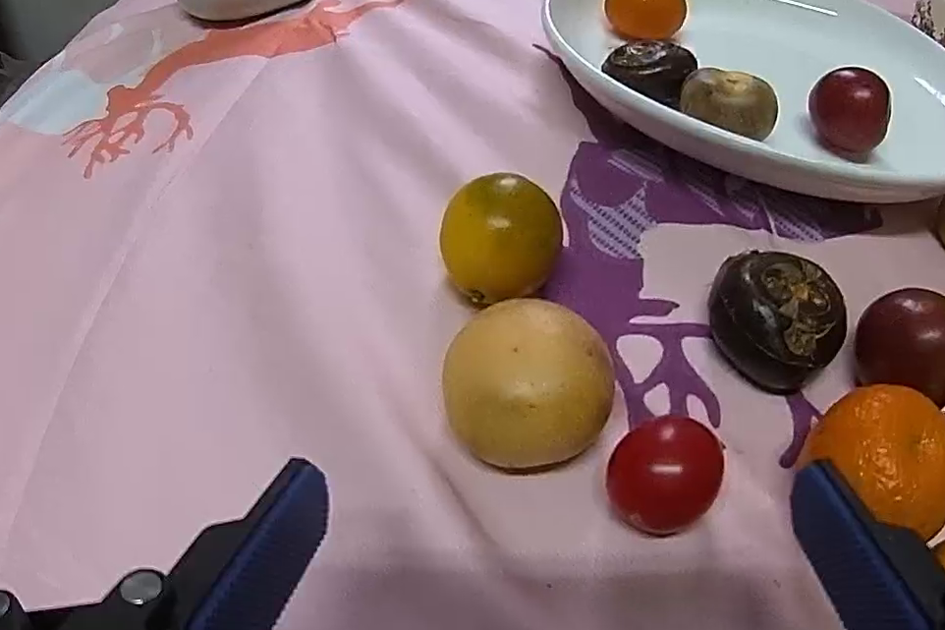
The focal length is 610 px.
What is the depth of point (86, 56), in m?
0.298
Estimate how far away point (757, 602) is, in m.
0.134
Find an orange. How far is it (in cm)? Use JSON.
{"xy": [892, 457], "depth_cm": 12.4}
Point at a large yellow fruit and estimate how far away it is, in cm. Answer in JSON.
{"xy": [528, 383], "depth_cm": 14.3}
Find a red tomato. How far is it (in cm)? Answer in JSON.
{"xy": [666, 474], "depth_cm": 13.7}
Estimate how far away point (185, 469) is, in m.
0.145
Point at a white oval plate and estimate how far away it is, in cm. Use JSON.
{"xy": [902, 44], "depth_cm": 32.3}
